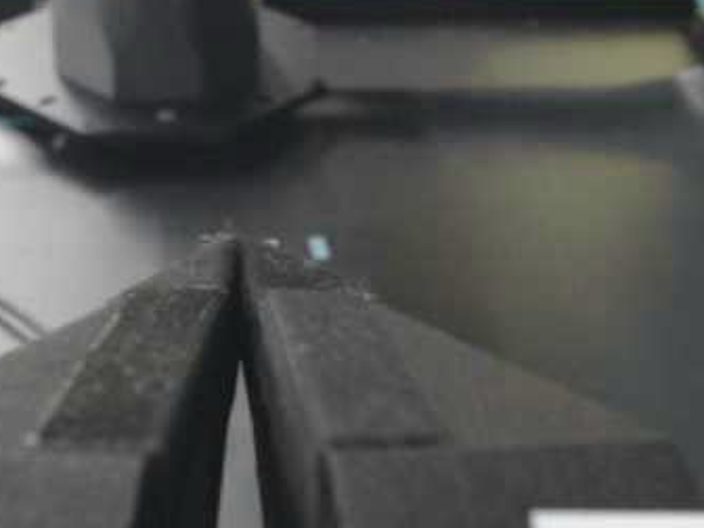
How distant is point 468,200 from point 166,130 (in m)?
0.17

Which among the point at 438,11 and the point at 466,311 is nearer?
the point at 466,311

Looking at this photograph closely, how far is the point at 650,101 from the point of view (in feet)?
2.85

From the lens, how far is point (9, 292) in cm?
65.7

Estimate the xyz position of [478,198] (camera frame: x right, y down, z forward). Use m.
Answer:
(0.069, -0.036, 0.756)

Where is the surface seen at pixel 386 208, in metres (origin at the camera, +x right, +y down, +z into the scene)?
(0.019, -0.030, 0.743)

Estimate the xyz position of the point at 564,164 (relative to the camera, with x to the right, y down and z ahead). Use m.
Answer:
(0.121, -0.057, 0.793)

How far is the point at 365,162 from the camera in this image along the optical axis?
78.6cm

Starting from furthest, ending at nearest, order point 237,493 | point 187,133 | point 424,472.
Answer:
point 187,133
point 237,493
point 424,472

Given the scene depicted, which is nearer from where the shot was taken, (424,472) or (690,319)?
(424,472)

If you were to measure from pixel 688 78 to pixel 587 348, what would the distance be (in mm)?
322

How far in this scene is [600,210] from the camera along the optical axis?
0.75 m

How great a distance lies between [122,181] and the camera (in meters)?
0.76

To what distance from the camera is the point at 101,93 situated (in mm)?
762

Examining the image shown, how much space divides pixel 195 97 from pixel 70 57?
0.08m

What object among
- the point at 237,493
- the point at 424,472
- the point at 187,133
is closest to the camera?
the point at 424,472

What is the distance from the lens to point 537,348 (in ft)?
2.10

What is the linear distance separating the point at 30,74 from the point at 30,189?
0.314ft

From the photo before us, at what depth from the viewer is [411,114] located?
2.760ft

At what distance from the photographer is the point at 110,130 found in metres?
0.74

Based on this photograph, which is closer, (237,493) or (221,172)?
(237,493)

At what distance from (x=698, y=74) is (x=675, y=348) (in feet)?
1.03

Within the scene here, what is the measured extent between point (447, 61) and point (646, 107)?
0.13 meters
